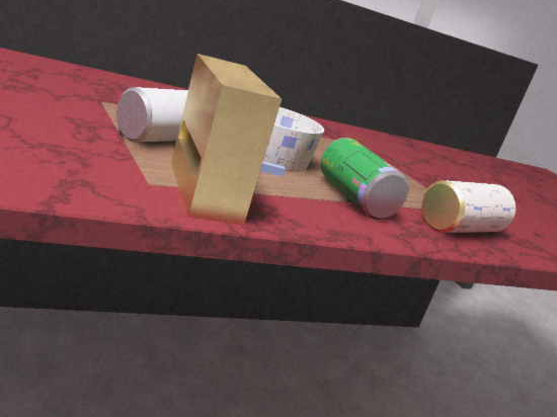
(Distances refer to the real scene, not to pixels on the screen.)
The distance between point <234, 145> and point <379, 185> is 216 mm.
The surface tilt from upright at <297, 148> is 6 degrees.
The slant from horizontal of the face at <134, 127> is 90 degrees.
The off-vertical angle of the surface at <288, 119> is 5 degrees.
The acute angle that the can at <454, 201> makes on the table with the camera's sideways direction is 32 degrees.
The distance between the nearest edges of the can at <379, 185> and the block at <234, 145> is 150 mm.
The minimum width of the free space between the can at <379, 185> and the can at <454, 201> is 41 mm.
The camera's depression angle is 21 degrees.
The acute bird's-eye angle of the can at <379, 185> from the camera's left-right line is 67 degrees.
